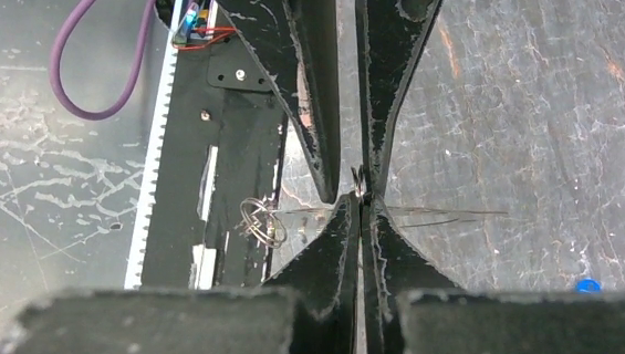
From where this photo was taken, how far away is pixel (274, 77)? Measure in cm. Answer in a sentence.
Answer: Along the camera's viewing axis, pixel (274, 77) is 12.4 cm out.
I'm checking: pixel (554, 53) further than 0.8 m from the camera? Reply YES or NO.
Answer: NO
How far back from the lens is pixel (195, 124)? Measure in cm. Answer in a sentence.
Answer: The depth of pixel (195, 124) is 48.1 cm.
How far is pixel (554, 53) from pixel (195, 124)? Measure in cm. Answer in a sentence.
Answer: The direct distance between pixel (554, 53) and pixel (195, 124) works out to 37.3 cm.
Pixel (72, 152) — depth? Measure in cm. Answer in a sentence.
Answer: From the lens, pixel (72, 152) is about 48.8 cm away.
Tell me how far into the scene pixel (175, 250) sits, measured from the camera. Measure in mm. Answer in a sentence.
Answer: The estimated depth of pixel (175, 250) from the camera is 466 mm.
